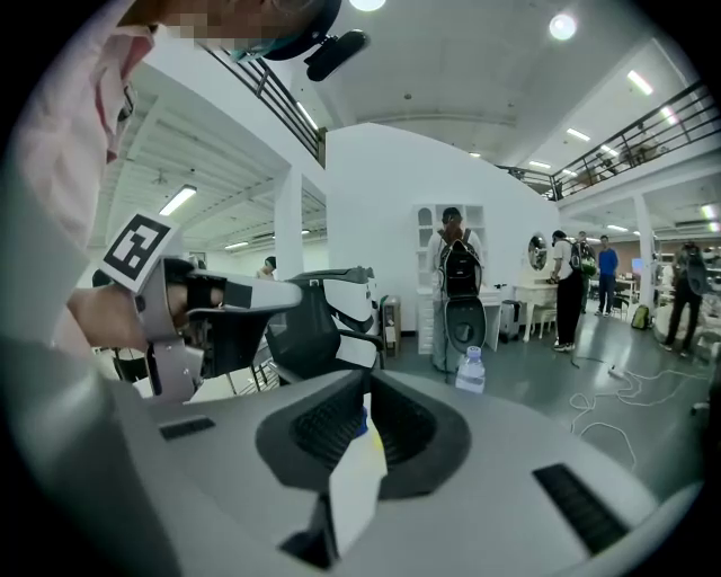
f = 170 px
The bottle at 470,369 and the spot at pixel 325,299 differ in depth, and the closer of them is the bottle at 470,369.
